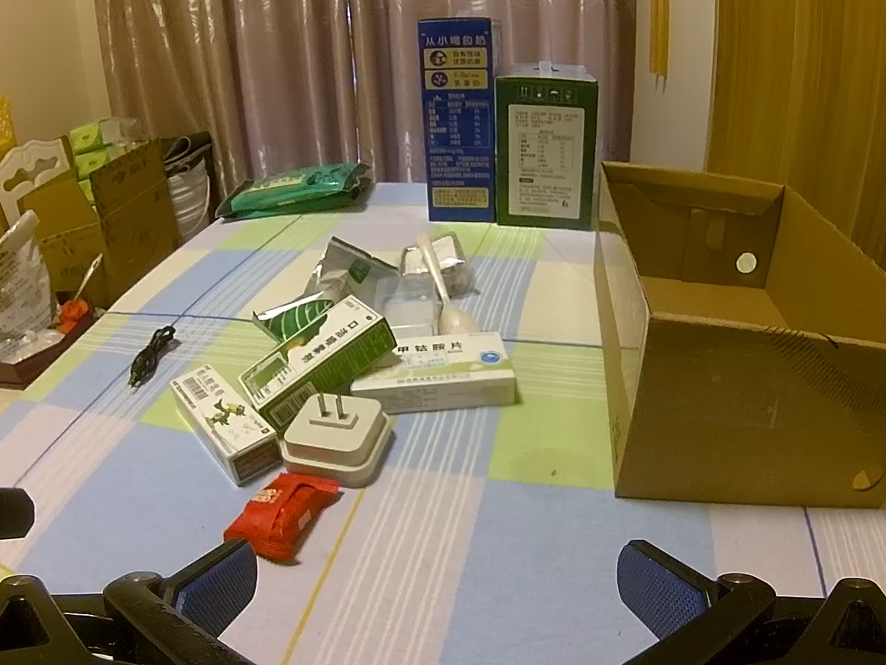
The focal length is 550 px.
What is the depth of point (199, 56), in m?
1.408
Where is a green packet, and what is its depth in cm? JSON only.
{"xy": [322, 186], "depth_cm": 74.5}
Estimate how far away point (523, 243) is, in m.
0.646
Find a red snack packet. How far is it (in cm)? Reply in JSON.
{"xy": [281, 512], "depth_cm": 31.1}
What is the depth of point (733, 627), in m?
0.069
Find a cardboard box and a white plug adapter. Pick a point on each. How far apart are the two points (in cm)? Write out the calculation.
Cardboard box: pixel (547, 106), depth ≈ 58.0 cm
White plug adapter: pixel (338, 436), depth ≈ 35.2 cm
Difference in the image plane ≈ 42.8 cm
Depth difference = 58.0 − 35.2 = 22.8 cm
Distance = √(difference in the image plane² + depth difference²) = √(42.8² + 22.8²) = 48.5 cm
